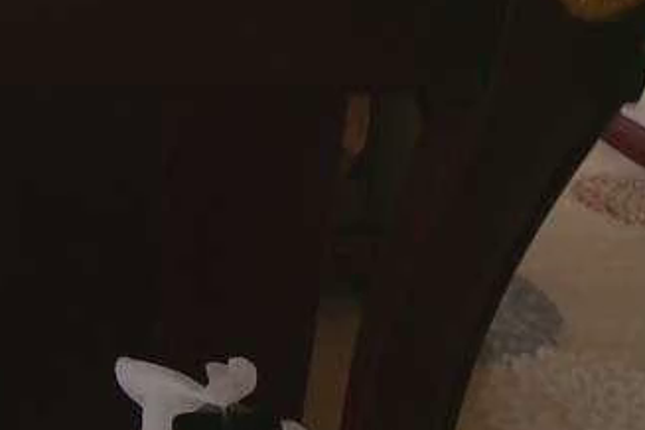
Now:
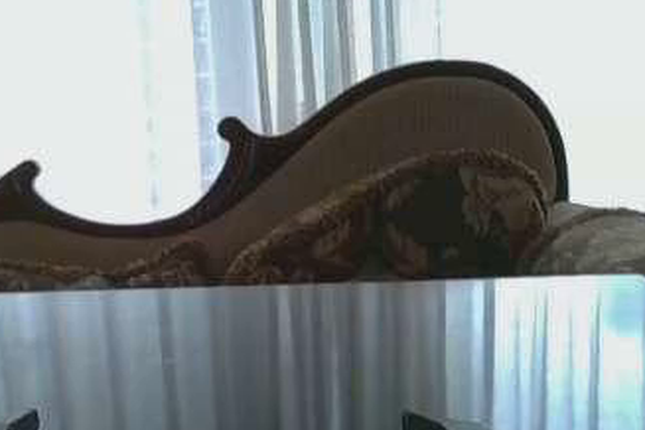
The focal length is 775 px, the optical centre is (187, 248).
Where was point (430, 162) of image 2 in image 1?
out of view
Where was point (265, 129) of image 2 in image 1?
out of view
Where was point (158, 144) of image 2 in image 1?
out of view
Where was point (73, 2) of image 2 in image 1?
out of view
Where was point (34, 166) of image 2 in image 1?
out of view
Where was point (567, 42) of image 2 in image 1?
out of view
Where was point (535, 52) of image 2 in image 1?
out of view
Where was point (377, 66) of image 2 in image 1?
out of view
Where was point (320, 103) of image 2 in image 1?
out of view
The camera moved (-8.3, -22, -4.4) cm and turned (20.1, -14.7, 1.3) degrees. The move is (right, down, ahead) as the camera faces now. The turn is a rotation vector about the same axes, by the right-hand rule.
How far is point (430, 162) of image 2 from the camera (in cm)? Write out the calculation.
Match in image 1: out of view, so can't triangulate
Depth by eye ≈ 166.1 cm
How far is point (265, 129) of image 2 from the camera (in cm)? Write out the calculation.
Match in image 1: out of view, so can't triangulate
Depth by eye ≈ 253.4 cm
